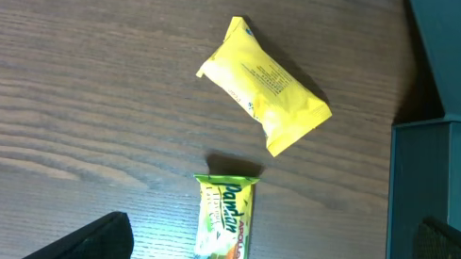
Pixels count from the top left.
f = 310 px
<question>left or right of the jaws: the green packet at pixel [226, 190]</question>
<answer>Left, judging by the image.</answer>
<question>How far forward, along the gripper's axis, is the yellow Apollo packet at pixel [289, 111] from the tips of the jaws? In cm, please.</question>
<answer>Around 16.4 cm forward.</answer>
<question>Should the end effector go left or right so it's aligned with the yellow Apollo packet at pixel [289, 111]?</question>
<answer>The yellow Apollo packet at pixel [289, 111]? right.</answer>
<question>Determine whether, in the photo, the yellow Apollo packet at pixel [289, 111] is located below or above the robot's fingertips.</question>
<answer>In the photo, the yellow Apollo packet at pixel [289, 111] is above the robot's fingertips.</answer>
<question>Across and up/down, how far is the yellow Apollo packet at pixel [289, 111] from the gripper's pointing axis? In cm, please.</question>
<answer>Move 1.7 cm right and 3.3 cm down.</answer>
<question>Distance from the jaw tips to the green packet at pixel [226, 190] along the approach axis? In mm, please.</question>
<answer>131 mm ahead.</answer>
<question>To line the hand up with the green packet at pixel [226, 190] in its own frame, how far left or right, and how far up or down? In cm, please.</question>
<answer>Move the gripper 3.5 cm left and 9.0 cm down.</answer>
